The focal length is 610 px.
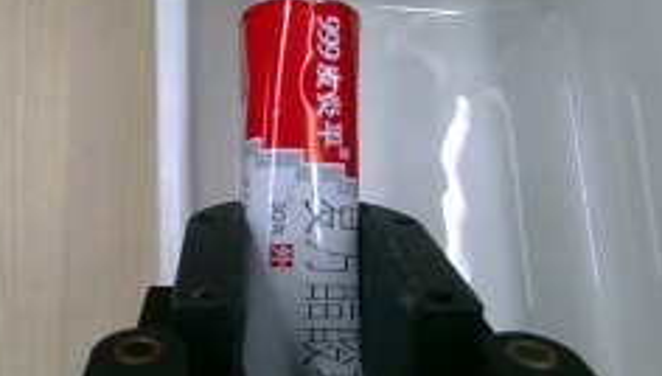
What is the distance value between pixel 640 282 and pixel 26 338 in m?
0.26

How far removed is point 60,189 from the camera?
25.1 cm

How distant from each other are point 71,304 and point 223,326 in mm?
198

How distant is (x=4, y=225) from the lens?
9.60 inches

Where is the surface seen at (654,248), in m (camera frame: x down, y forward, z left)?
(0.025, 0.268, -0.129)

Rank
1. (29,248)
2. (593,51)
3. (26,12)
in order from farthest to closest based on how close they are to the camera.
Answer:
1. (593,51)
2. (26,12)
3. (29,248)

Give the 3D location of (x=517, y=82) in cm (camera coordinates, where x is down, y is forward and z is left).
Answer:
(-4.7, 29.3, -8.3)

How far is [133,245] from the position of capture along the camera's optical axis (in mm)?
251

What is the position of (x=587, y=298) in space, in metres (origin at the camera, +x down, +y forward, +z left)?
(0.047, 0.276, -0.107)

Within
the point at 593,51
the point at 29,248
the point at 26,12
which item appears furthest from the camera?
the point at 593,51

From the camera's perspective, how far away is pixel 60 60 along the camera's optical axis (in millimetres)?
263

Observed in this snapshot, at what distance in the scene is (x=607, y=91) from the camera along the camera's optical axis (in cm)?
28.3

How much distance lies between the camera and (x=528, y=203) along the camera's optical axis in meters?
0.28

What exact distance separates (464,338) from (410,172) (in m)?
0.21

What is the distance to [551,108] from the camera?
11.53 inches

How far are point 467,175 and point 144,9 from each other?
0.537ft

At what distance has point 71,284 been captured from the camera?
243 mm

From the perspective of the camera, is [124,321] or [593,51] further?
[593,51]

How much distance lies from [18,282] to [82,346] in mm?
39

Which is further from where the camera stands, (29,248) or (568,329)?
(568,329)

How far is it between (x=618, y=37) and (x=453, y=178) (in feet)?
0.29

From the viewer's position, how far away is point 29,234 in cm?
24.5

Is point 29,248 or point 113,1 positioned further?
point 113,1
